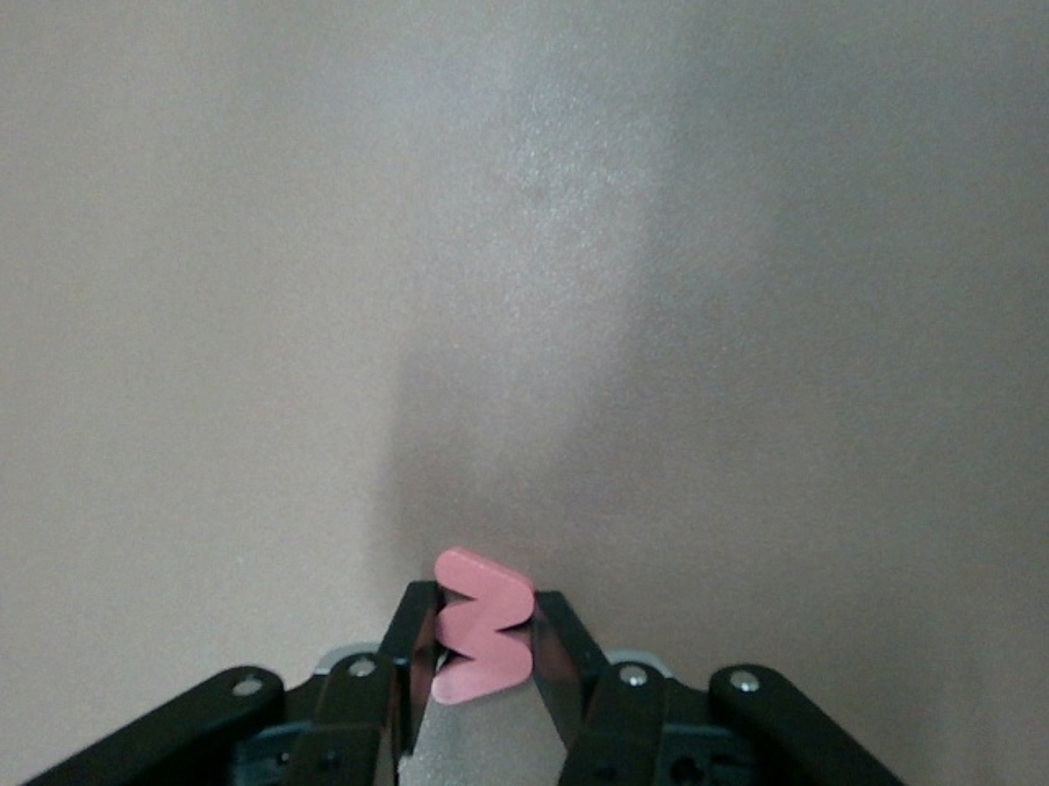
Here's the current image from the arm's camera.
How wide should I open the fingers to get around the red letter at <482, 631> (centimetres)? 2.0 centimeters
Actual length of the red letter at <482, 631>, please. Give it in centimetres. 3.2 centimeters
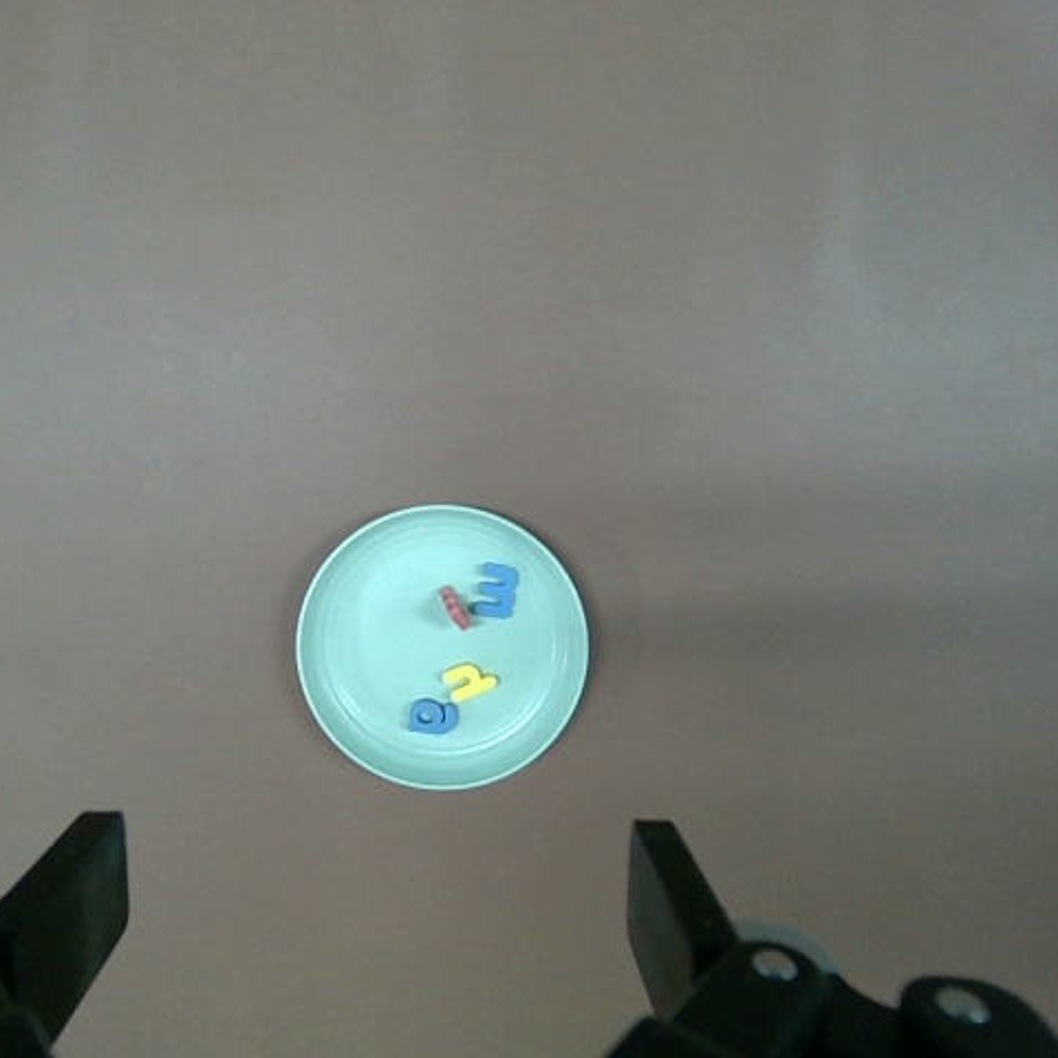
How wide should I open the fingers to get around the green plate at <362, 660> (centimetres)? 20.2 centimeters
